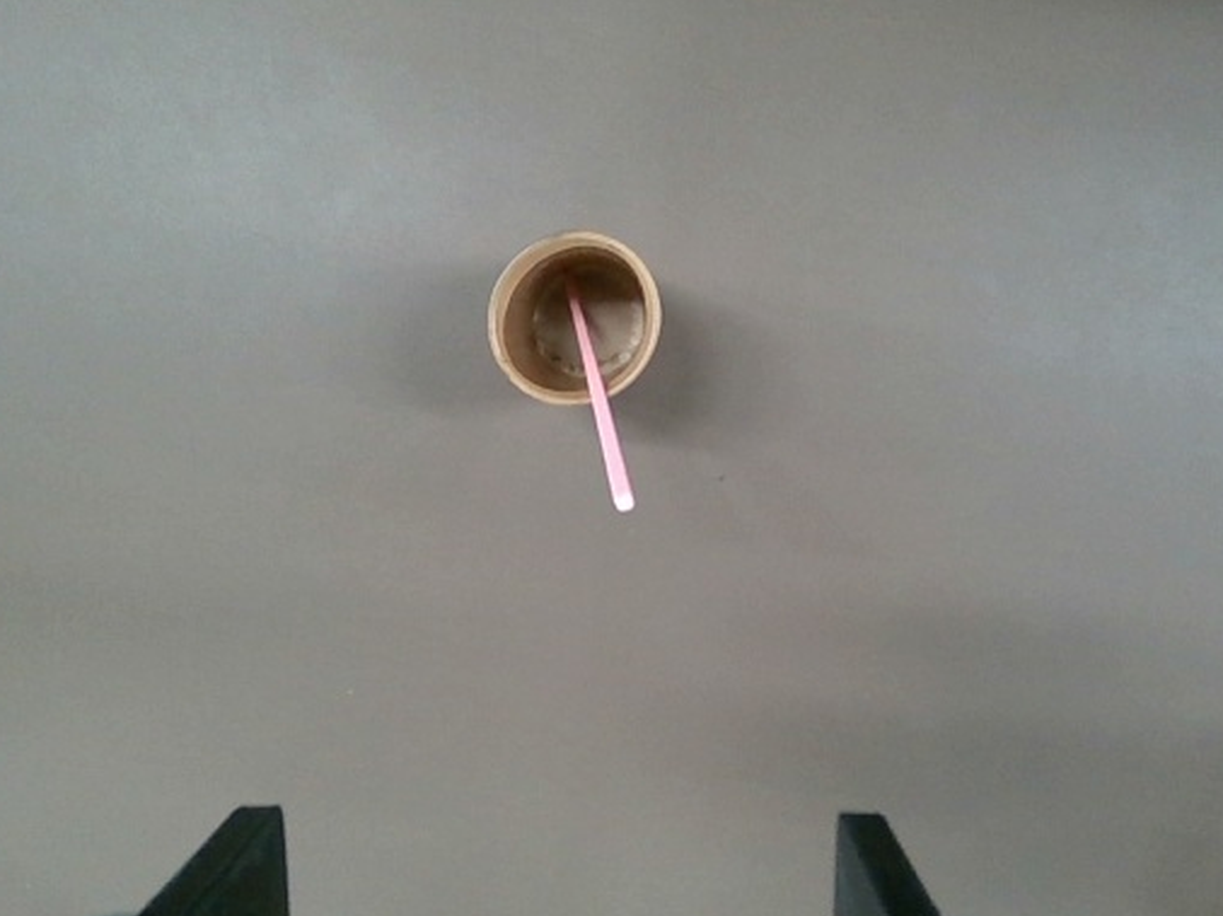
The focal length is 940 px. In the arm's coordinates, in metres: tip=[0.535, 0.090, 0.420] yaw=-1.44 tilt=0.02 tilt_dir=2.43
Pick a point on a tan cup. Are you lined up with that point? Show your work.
Tan cup: at (516, 310)
Spot straight below the gripper: (620, 500)
Gap right in the picture: about -0.051 m
Gap up in the picture: about 0.112 m
Picture right, in the arm's axes = (cos(yaw), sin(yaw)) = (cos(-1.44), sin(-1.44)) = (0.130, -0.991)
Picture up, in the arm's axes = (-sin(yaw), cos(yaw)) = (0.991, 0.130)
Move = gap right * picture right + gap up * picture up = -0.051 * (0.130, -0.991) + 0.112 * (0.991, 0.130) = (0.104, 0.065) m
New position = tip + move = (0.535, 0.090) + (0.104, 0.065) = (0.639, 0.155) m
Length of the move = sqrt(0.104^2 + 0.065^2) = 0.123 m
Lined up (within 0.02 m)? 0.123 >= 0.02, so no
